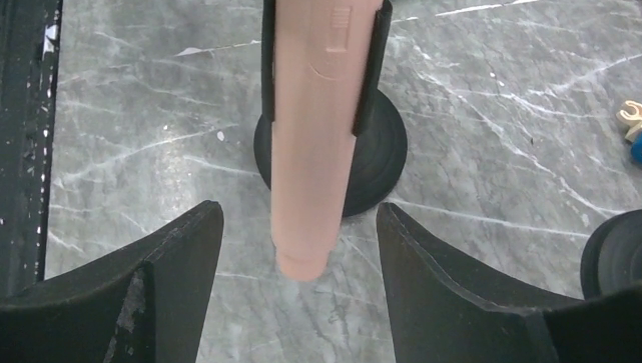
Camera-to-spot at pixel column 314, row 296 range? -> roughly 29.9cm
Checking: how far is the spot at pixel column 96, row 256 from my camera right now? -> roughly 30.8cm
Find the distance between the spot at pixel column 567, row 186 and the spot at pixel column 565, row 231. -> roughly 3.5cm
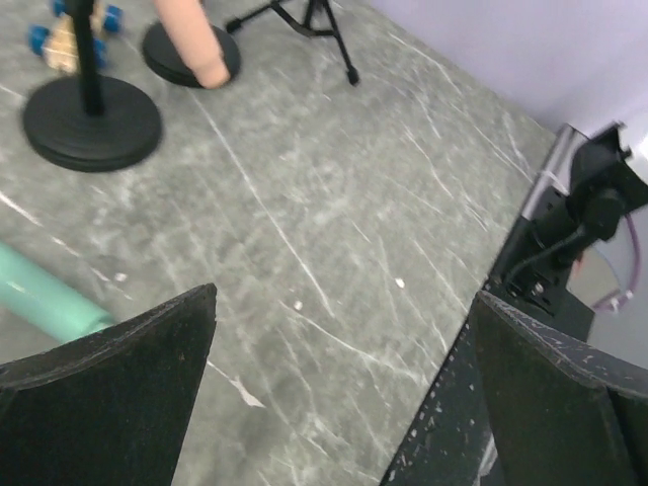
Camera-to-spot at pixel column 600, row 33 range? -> roughly 58.4cm
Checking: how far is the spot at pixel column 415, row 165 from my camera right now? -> roughly 52.8cm
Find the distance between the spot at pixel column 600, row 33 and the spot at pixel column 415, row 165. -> roughly 34.9cm
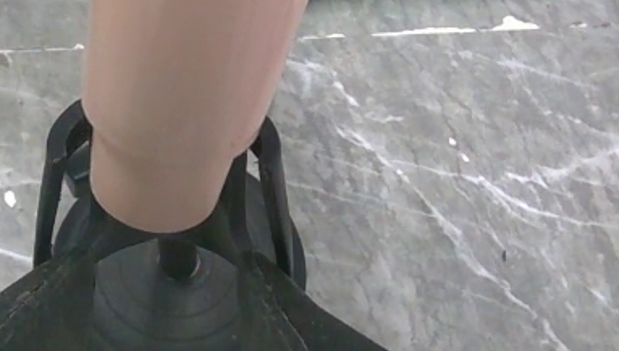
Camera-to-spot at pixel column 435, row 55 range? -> roughly 40.7cm
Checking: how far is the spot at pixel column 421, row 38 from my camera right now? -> roughly 41.0cm
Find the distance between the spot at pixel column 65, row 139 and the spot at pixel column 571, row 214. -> roughly 26.0cm
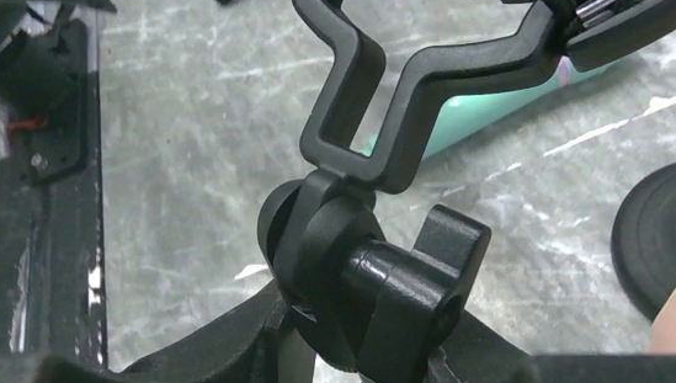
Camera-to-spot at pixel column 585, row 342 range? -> roughly 28.8cm
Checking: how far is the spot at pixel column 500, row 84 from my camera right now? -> roughly 9.9cm
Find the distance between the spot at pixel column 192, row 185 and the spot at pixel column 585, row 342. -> roughly 30.7cm
